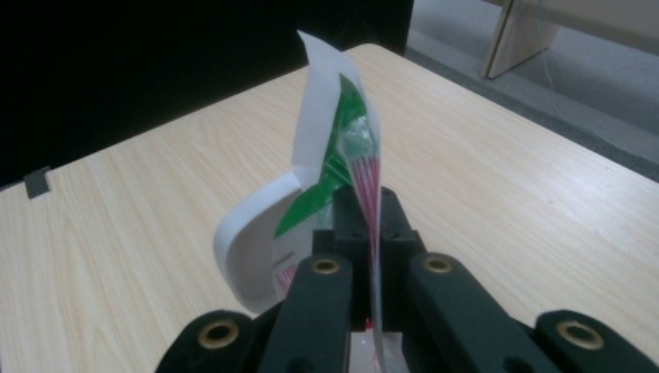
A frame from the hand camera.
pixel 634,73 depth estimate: 1586 mm
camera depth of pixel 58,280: 308 mm
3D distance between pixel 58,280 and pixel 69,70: 625 mm
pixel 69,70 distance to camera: 729 mm
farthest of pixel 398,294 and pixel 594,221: pixel 594,221
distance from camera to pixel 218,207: 360 mm
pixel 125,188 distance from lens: 381 mm
